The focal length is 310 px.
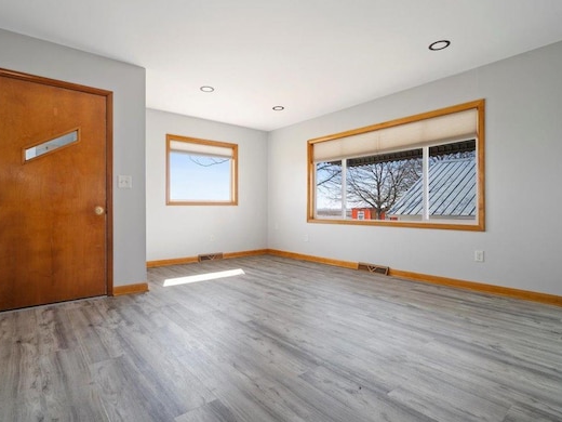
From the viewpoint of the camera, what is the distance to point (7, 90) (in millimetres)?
2650

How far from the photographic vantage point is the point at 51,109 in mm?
2865

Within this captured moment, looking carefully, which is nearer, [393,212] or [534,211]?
[534,211]

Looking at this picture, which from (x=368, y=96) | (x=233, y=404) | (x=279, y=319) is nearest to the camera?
(x=233, y=404)

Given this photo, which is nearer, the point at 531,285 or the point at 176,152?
the point at 531,285

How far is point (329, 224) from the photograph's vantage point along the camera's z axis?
5.26m

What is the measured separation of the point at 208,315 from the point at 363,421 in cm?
164

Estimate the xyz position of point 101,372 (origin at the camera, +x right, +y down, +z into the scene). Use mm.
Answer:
(-1027, 919, 1720)

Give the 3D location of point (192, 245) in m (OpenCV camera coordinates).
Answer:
(-1.55, 0.59, 5.33)

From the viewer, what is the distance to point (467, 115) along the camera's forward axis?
12.5 ft

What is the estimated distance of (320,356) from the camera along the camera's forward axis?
1992 millimetres

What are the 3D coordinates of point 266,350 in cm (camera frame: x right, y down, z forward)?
(-10, 92, 206)

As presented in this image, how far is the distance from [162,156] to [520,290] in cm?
499

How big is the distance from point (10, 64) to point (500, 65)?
4.94 meters

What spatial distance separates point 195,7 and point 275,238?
4.50m

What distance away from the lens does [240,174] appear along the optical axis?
19.6ft

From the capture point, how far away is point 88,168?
309cm

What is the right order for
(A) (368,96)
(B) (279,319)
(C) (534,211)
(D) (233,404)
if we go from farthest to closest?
(A) (368,96) → (C) (534,211) → (B) (279,319) → (D) (233,404)

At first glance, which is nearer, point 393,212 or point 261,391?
point 261,391

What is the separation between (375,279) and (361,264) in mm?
603

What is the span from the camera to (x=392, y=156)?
183 inches

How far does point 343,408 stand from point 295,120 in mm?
4927

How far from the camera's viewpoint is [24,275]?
273 cm
